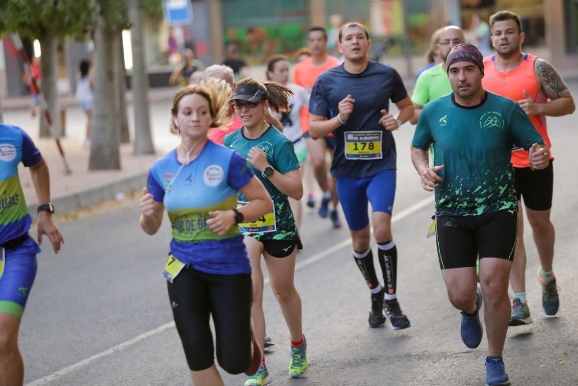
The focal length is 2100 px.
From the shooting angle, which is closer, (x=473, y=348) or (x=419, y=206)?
(x=473, y=348)

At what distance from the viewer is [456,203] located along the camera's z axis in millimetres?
11852

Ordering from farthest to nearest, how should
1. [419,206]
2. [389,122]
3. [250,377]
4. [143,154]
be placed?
[143,154] > [419,206] > [389,122] > [250,377]

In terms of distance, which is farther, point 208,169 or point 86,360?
point 86,360

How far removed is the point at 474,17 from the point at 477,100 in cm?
5571

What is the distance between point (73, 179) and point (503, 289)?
73.1 feet

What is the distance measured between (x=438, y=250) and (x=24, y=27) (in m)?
30.7

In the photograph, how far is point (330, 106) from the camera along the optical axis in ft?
50.1

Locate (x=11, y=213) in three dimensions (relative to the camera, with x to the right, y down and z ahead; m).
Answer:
(-1.48, 0.11, 11.16)

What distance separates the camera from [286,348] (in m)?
14.3

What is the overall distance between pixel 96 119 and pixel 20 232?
23671mm

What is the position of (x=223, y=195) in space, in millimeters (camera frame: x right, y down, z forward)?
(-318, 11, 10250)

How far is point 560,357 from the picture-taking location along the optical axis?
12766 mm

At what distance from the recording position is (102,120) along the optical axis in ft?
114

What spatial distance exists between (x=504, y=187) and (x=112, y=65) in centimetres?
2379

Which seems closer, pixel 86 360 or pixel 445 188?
pixel 445 188

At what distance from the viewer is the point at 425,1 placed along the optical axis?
77812mm

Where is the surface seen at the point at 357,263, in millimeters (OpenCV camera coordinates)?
(507, 517, 15500)

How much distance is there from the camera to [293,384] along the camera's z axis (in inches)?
496

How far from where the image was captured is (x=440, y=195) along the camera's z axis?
39.3 ft

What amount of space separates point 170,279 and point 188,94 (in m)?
0.92

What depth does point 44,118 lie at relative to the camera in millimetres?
47344

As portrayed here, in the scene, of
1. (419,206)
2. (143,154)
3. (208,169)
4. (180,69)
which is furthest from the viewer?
(180,69)
